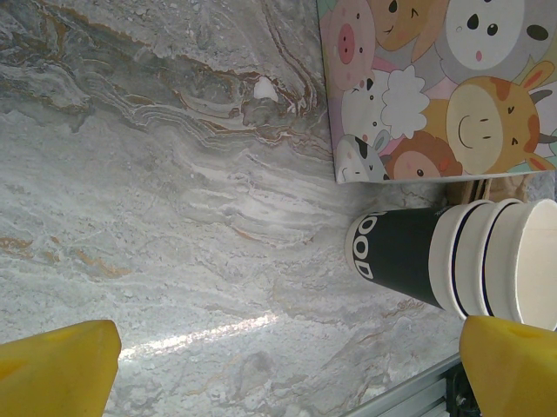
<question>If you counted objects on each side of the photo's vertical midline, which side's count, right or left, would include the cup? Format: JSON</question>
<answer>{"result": "right"}</answer>
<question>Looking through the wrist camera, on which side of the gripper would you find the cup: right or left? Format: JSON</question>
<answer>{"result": "right"}</answer>
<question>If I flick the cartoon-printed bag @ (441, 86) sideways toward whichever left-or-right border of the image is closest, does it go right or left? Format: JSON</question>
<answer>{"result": "right"}</answer>
